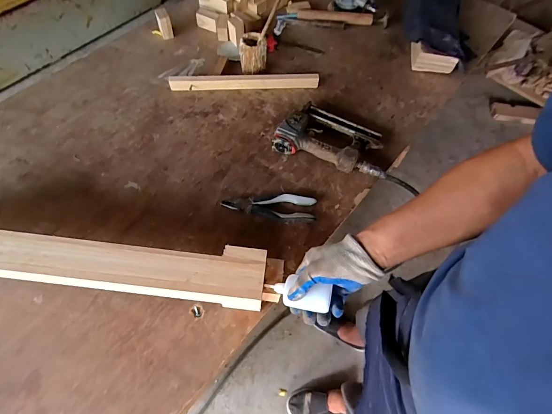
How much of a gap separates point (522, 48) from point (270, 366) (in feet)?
5.943

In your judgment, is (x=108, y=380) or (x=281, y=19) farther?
(x=281, y=19)

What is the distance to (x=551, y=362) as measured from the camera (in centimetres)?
18.2

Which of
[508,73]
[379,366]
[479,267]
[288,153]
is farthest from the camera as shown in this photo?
[508,73]

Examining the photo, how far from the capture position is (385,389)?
1.766 ft

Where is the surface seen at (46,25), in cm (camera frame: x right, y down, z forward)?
(-110.1, -87.0, 150.9)

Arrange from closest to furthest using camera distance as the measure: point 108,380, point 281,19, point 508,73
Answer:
1. point 108,380
2. point 281,19
3. point 508,73

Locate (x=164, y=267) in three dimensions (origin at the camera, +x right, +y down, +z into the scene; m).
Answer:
(-0.179, 0.097, 0.506)

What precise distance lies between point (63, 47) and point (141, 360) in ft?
5.809

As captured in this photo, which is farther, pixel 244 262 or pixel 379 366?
pixel 379 366

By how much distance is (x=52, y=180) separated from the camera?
2.229 feet

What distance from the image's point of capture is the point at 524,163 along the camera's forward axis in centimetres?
36.4

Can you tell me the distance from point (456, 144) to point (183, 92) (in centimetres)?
137.8

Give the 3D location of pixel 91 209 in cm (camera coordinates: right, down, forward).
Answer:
(-38.3, 0.5, 65.2)

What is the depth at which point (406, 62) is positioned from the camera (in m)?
0.863

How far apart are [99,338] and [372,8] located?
1015 millimetres

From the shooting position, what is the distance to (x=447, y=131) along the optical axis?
1.575 m

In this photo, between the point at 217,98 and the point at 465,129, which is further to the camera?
the point at 465,129

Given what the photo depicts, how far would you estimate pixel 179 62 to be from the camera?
850 mm

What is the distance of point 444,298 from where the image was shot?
29.9 centimetres

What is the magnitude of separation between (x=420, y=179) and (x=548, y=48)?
0.826 meters

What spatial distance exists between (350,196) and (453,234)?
0.302 meters

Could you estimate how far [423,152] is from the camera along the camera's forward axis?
1.537 meters
